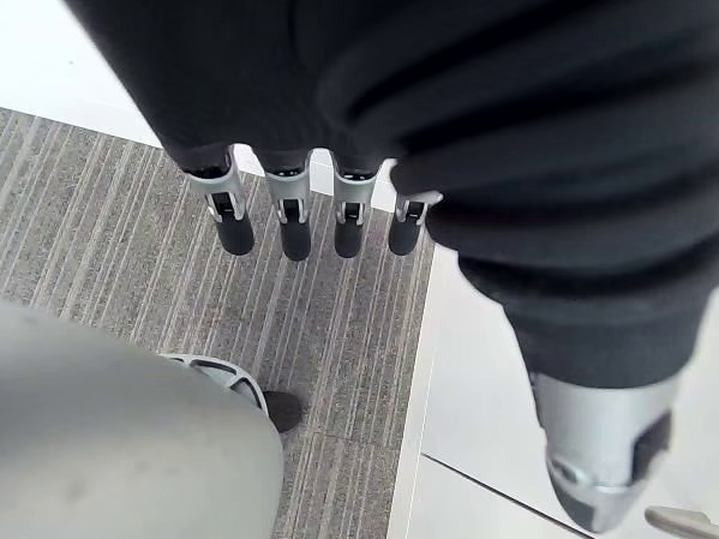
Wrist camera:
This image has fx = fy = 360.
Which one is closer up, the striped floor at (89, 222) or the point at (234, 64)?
Looking at the striped floor at (89, 222) and the point at (234, 64), what sits nearer the lens is the point at (234, 64).
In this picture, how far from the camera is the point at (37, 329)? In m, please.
The z-distance from the camera to the point at (37, 329) is 0.111m.
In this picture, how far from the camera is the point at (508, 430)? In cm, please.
From where the picture was taken, the point at (508, 430) is about 33.8cm away.
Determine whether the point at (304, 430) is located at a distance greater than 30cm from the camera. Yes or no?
yes
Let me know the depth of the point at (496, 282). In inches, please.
Relative to the camera, the point at (496, 282) sits at a depth of 2.7in.
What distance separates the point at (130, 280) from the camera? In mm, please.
From the lens, the point at (130, 280) is about 564mm away.
